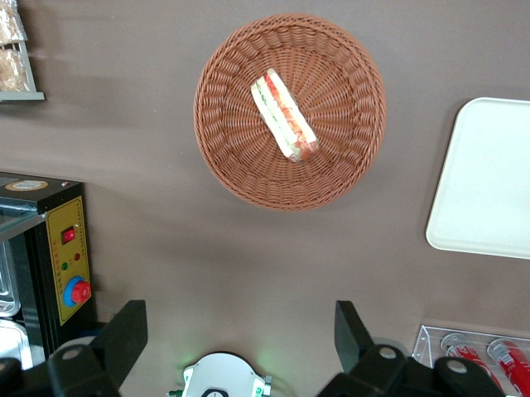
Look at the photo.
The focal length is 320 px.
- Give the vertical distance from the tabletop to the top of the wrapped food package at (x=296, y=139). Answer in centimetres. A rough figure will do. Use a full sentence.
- The top of the wrapped food package at (x=296, y=139) is 13 cm above the tabletop.
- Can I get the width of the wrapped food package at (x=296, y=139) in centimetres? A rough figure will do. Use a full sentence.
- The width of the wrapped food package at (x=296, y=139) is 5 cm.
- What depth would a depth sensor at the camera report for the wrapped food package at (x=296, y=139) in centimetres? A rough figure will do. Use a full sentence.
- In this image, the depth of the wrapped food package at (x=296, y=139) is roughly 43 cm.
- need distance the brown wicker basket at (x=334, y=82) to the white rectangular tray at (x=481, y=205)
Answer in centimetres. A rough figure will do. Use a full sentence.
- In the real scene, the brown wicker basket at (x=334, y=82) and the white rectangular tray at (x=481, y=205) are separated by 34 cm, point to point.
